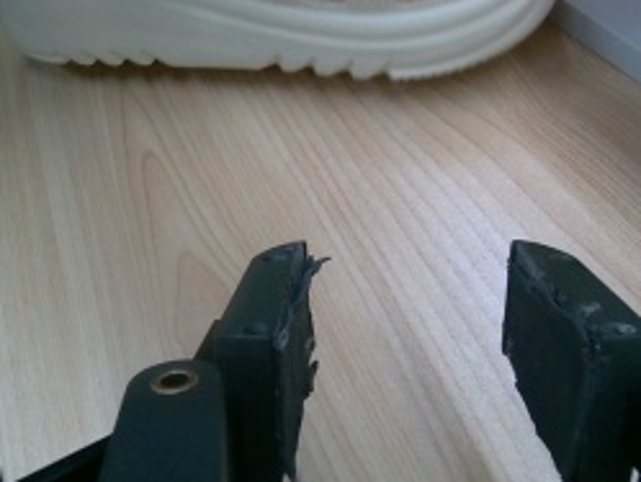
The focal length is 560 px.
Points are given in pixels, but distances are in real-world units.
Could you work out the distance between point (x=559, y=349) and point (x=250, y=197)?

roughly 15.8 centimetres

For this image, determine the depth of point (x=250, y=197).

roughly 22.1 centimetres

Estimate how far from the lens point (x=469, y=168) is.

roughly 20.1 centimetres

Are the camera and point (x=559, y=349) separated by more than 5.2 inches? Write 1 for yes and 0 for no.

0

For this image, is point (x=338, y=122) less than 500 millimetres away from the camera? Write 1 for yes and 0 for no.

1

